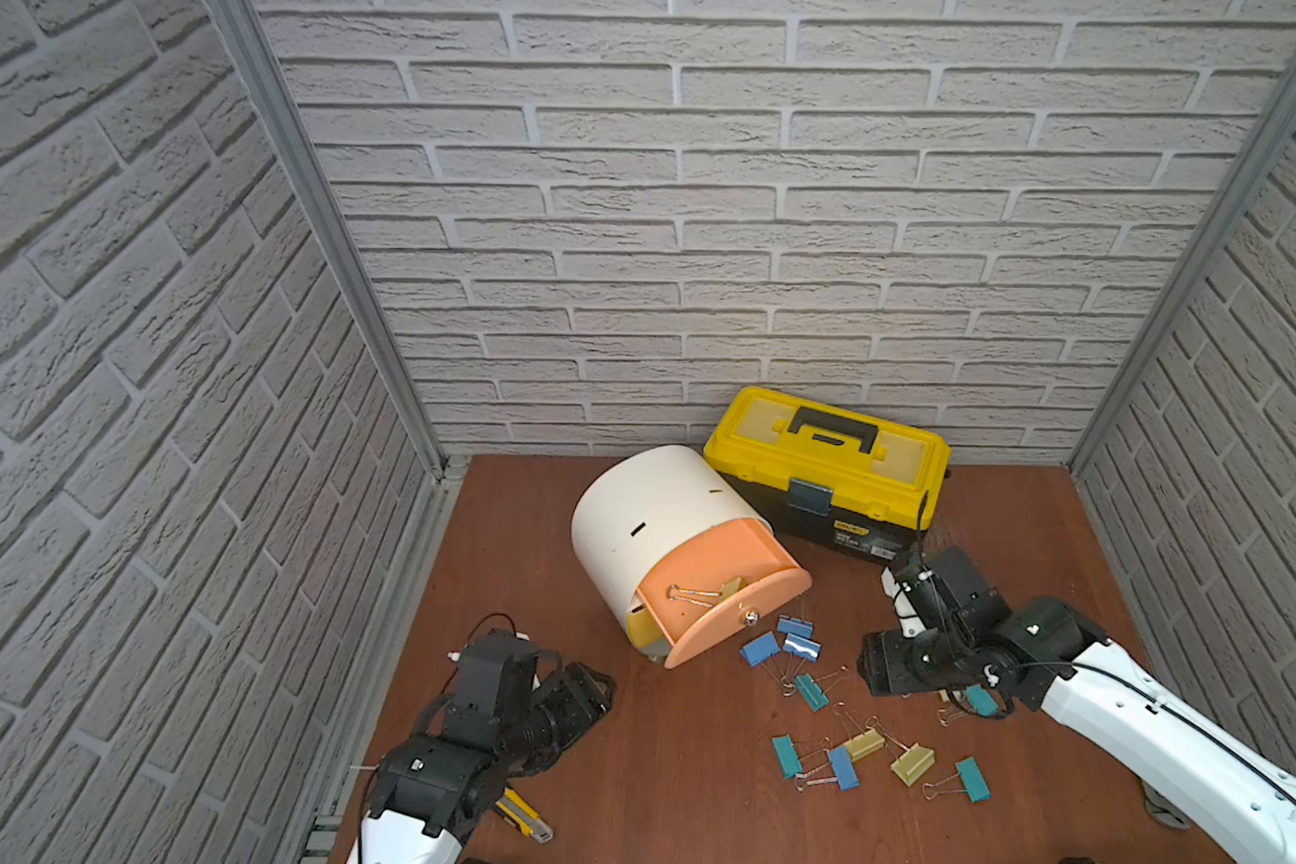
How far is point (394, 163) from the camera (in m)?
0.86
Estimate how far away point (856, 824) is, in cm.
84.3
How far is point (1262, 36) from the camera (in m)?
0.76
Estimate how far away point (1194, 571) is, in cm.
96.3
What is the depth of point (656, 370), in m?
1.12
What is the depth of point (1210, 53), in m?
0.77
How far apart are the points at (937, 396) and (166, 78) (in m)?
1.06
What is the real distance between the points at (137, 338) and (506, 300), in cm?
48.6
